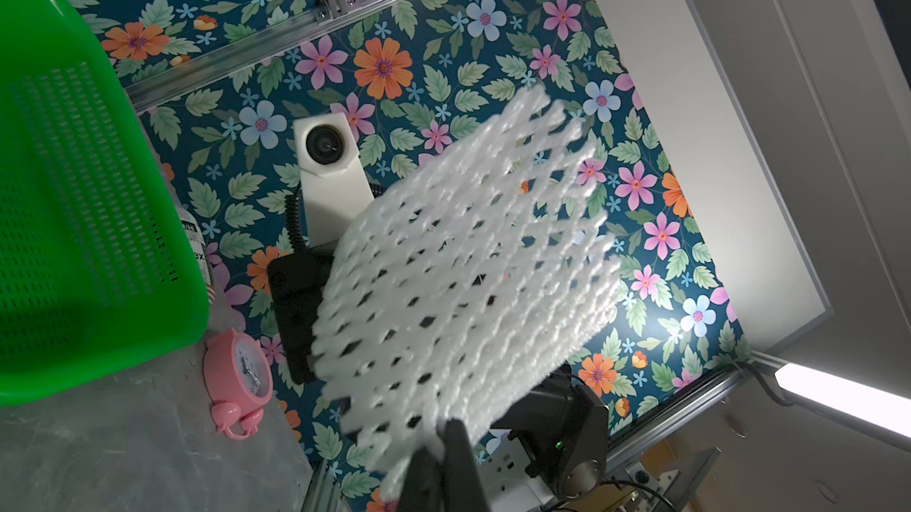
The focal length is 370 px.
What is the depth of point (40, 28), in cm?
37.6
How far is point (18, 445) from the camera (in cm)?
27.0
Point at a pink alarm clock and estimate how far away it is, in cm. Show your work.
Location: (239, 376)
Edge pixels: (207, 390), (272, 377)
Span in the image = √((272 - 207)² + (390 - 377)²) = 66 px
Real span ≈ 9.9 cm
Depth = focal length × real span / span in the image = 370 × 9.9 / 66 = 55.5 cm
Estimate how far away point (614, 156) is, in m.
0.842
